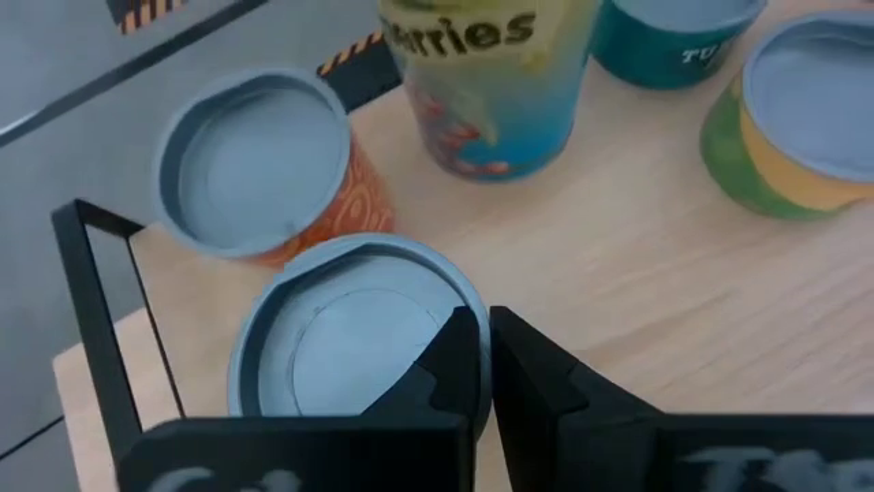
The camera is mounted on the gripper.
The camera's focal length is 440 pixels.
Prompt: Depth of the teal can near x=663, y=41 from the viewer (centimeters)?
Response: 16.1 cm

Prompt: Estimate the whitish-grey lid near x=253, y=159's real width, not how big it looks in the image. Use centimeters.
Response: 6.3 cm

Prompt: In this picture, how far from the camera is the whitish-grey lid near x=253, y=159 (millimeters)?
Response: 141 mm

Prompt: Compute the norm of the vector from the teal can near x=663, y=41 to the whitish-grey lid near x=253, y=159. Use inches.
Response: 5.9 in

